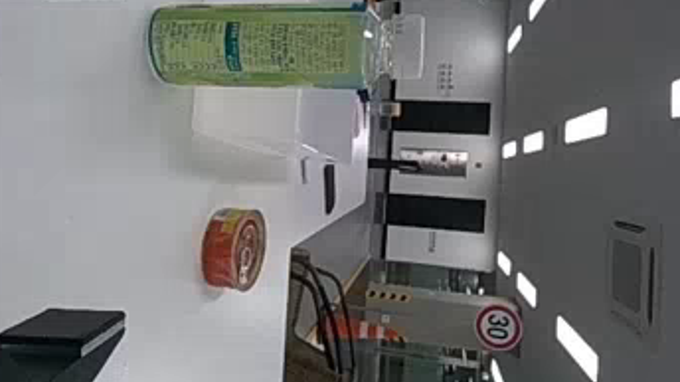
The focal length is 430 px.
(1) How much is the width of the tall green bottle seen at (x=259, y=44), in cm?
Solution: 4.9 centimeters.
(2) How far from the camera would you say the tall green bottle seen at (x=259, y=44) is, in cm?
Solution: 25.6 centimeters.
